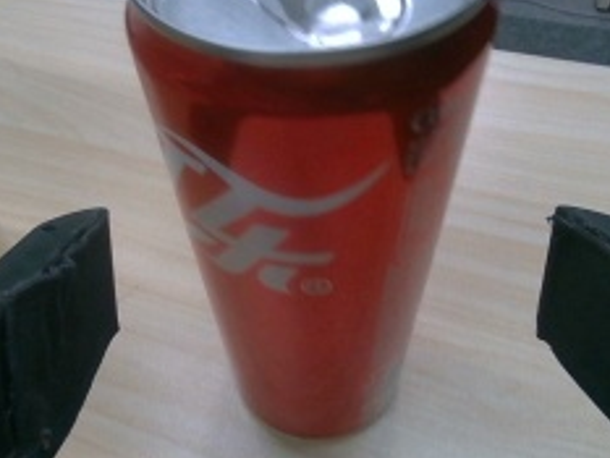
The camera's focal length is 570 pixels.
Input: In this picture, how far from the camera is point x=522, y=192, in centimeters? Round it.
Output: 24 cm.
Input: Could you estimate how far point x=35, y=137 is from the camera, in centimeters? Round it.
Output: 27 cm.
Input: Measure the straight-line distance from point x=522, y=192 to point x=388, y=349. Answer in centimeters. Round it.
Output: 13 cm.
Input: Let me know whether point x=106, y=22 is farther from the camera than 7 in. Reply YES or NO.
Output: YES.
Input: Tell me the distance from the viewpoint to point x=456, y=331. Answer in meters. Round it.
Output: 0.20 m.
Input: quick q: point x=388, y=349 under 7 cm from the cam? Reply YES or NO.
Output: NO.
